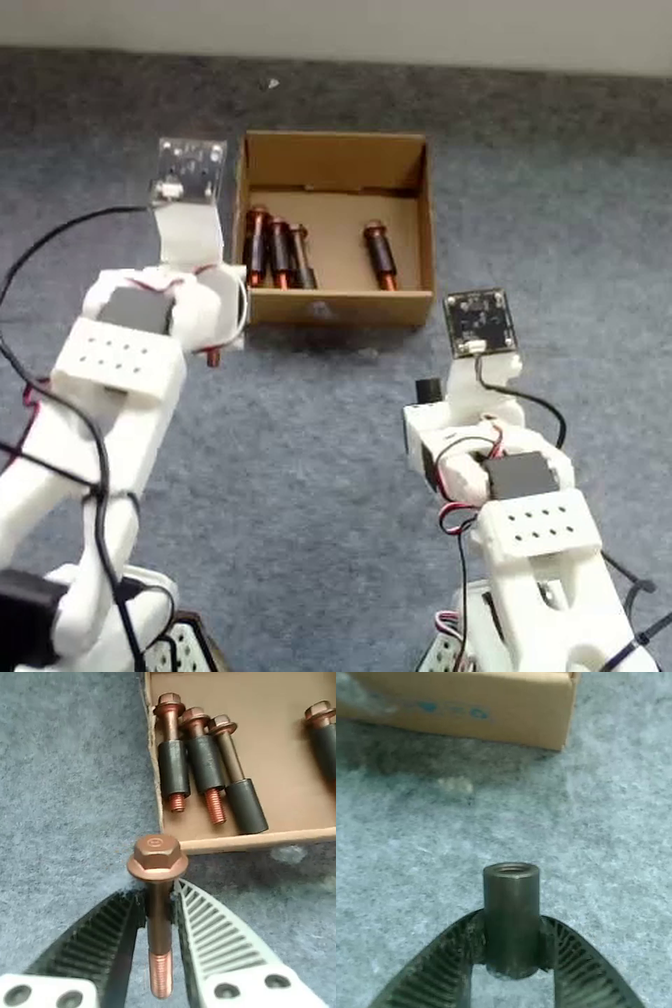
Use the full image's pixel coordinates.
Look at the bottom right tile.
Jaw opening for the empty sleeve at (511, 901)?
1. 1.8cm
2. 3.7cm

1. 1.8cm

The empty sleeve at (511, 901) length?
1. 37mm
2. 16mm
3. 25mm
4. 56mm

1. 37mm

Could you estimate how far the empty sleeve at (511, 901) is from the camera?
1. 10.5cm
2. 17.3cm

1. 10.5cm

